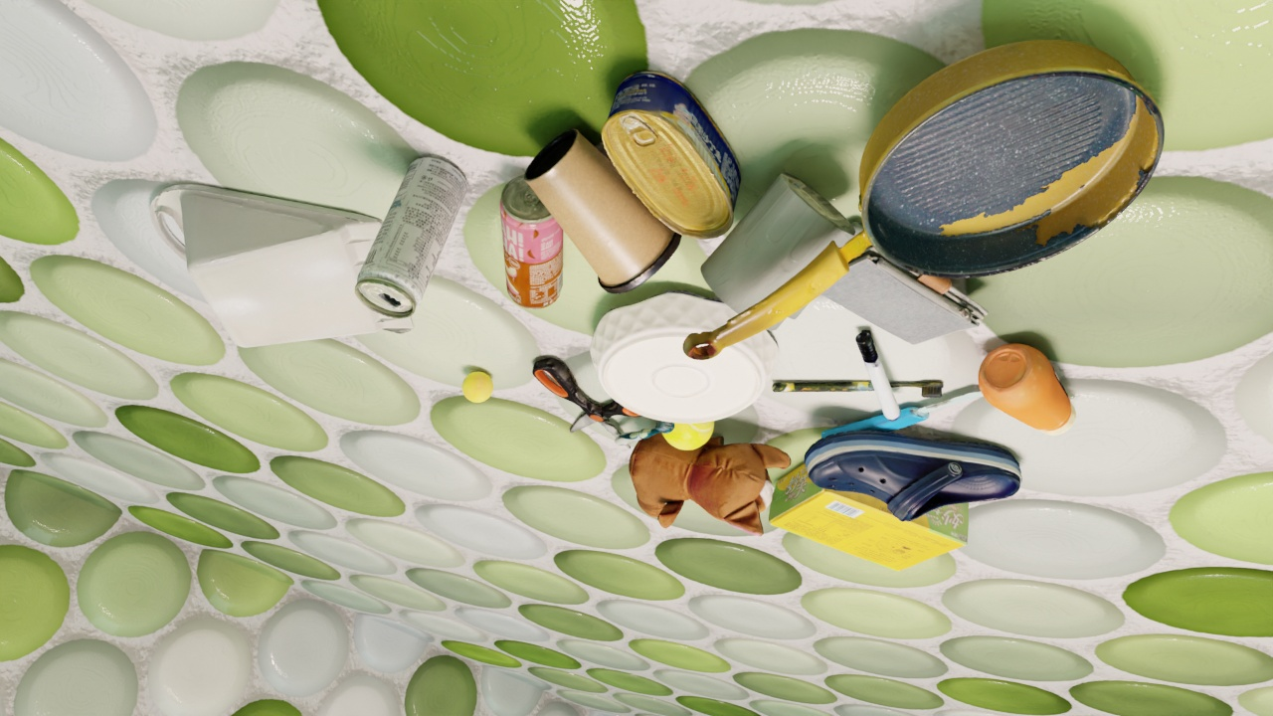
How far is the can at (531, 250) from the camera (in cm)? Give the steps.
Edge pixels: (522, 177), (533, 308)
Physical span ≈ 12.6 cm
Span in pixels = √((533 − 522)² + (308 − 177)²) = 131 px
Focal length ≈ 910 px
Distance from the camera = focal length × physical span / span in pixels = 910 × 12.6 / 131 = 87.5 cm
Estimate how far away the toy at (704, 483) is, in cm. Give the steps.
Edge pixels: (632, 453), (790, 465)
Physical span ≈ 20.0 cm
Span in pixels = √((790 − 632)² + (465 − 453)²) = 158 px
Distance from the camera = focal length × physical span / span in pixels = 910 × 20.0 / 158 = 115.2 cm
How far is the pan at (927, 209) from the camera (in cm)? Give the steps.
Edge pixels: (693, 358), (1112, 57)
Physical span ≈ 37.3 cm
Span in pixels = √((1112 − 693)² + (358 − 57)²) = 516 px
Distance from the camera = focal length × physical span / span in pixels = 910 × 37.3 / 516 = 65.8 cm
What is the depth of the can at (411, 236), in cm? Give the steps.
Edge pixels: (448, 160), (378, 311)
Physical span ≈ 15.1 cm
Span in pixels = √((448 − 378)² + (311 − 160)²) = 166 px
Distance from the camera = focal length × physical span / span in pixels = 910 × 15.1 / 166 = 82.8 cm
